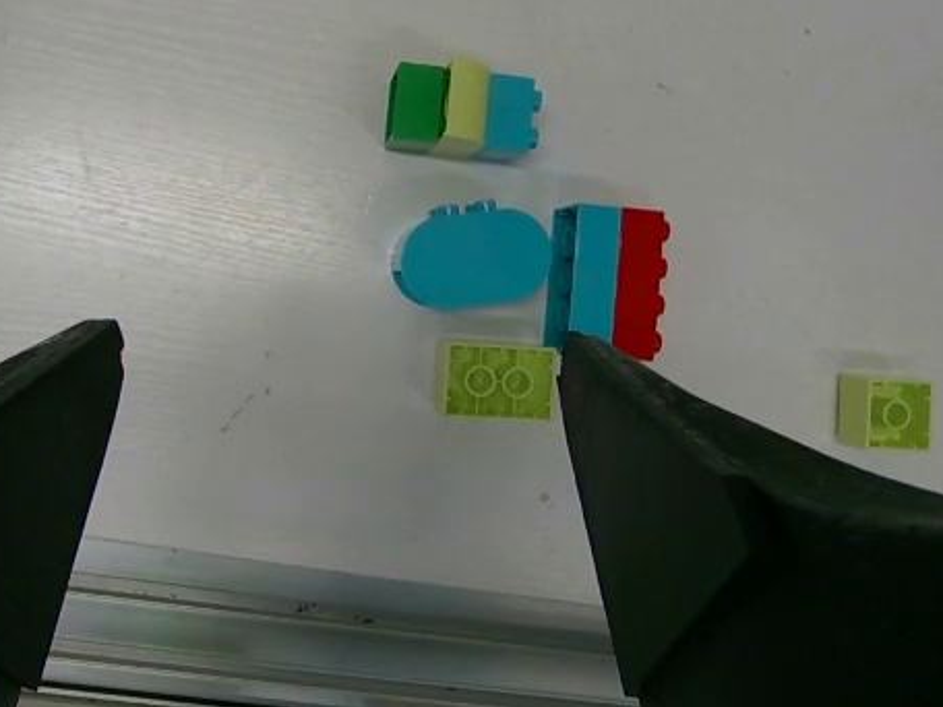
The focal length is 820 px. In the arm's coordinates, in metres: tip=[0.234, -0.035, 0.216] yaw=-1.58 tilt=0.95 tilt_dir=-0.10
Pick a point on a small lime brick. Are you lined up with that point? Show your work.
Small lime brick: at (879, 412)
Spot straight below the gripper: (298, 324)
Offset right in the image ~ 0.257 m
Offset up in the image ~ -0.038 m
Image right, in the arm's axes = (cos(yaw), sin(yaw)) = (cos(-1.58), sin(-1.58)) = (-0.009, -1.000)
Image up, in the arm's axes = (-sin(yaw), cos(yaw)) = (1.000, -0.009)
Move = offset right * image right + offset up * image up = 0.257 * (-0.009, -1.000) + (-0.038) * (1.000, -0.009) = (-0.040, -0.257) m
Goal = tip + move = (0.234, -0.035) + (-0.040, -0.257) = (0.194, -0.292) m
Length of the move = sqrt((-0.040)**2 + (-0.257)**2) = 0.260 m
Lined up (within 0.02 m)? 0.260 >= 0.02, so no
